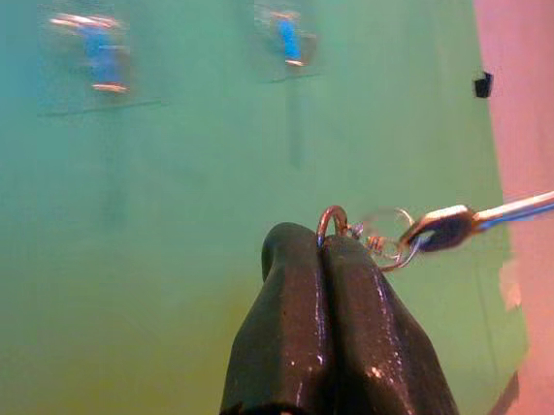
Query: Which is nearest the camera out of the surface at (351, 290) and the surface at (278, 228)?
Result: surface at (351, 290)
Query: What distance is the surface at (262, 106) from the camera at, in inches? Round it. Leave out the unit.
Result: 8
Query: How far would I have to move to get from the surface at (262, 106) to the surface at (28, 111) in a straight line, in inches? Round it. Leave out the unit.
Result: 4
Query: Let me know the depth of the surface at (28, 111). Give it in inches. Round it. Leave out the unit.
Result: 5
Query: What's the range from the camera to the surface at (82, 185), in inches? Round it. Leave out the unit.
Result: 6
